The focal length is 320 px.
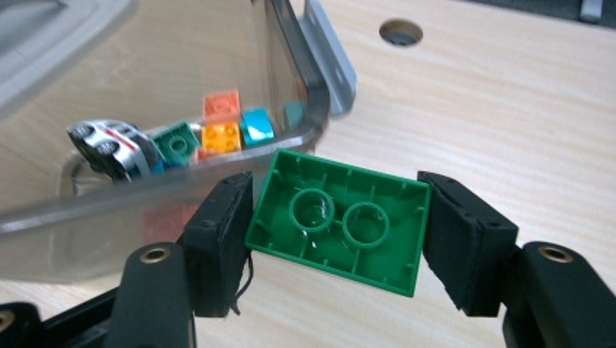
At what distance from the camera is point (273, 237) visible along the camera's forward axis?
0.091 meters

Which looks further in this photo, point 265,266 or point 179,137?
point 179,137

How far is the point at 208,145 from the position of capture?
0.259 meters

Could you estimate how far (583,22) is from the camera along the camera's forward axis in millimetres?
1296

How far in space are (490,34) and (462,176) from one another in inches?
7.83

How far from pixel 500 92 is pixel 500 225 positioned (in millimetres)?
301

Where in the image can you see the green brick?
[340, 219]

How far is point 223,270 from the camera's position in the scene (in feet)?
0.234

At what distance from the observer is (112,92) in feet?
1.063

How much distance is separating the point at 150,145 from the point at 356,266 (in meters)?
0.228

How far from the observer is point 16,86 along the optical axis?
32.8 centimetres

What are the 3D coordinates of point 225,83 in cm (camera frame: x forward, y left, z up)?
(32.3, 8.3, 9.4)

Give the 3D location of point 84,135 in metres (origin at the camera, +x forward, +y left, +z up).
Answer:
(0.238, 0.168, 0.030)

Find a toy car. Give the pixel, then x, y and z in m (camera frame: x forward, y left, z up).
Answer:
(115,147), at (0.236, 0.144, 0.021)

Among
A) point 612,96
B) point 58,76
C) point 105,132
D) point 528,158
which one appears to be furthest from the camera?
point 58,76

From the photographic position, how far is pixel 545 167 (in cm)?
26.9

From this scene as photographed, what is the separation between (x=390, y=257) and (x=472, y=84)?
298 millimetres

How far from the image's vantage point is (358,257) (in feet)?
0.271

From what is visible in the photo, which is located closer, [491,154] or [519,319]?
[519,319]
